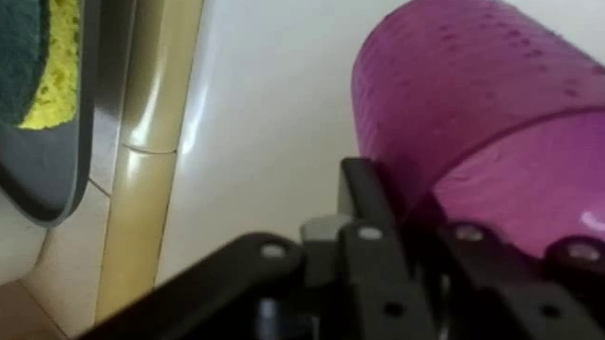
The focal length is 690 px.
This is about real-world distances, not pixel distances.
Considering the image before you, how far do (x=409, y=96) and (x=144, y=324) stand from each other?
8.3cm

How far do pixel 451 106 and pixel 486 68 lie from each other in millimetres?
12

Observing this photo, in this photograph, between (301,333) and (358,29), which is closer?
(301,333)

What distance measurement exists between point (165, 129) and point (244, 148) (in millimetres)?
45

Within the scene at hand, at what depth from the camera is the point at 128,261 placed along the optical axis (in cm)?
35.1

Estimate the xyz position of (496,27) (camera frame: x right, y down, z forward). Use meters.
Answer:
(0.044, -0.033, 0.161)

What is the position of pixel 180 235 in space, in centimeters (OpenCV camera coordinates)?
(-6.3, 3.3, 35.1)

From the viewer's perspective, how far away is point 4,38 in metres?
0.23

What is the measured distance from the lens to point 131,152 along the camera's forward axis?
32.4 cm

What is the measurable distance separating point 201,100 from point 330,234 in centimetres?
19.1

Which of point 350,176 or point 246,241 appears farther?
point 350,176

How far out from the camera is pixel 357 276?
4.32 inches

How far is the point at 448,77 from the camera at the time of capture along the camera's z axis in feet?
0.50

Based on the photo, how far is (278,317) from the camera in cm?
12.1

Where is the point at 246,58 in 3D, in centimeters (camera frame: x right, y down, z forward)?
(-2.6, -5.2, 31.8)

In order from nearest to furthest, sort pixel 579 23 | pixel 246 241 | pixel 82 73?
pixel 246 241
pixel 82 73
pixel 579 23

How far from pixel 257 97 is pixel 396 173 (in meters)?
0.19

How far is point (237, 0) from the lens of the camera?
0.30 metres

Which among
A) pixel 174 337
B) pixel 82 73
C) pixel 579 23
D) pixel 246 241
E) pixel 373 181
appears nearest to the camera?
pixel 174 337

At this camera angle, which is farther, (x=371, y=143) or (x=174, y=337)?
(x=371, y=143)

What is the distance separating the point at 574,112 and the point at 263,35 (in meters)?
0.21

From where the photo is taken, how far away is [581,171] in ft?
0.57

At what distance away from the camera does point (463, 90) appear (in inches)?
5.71
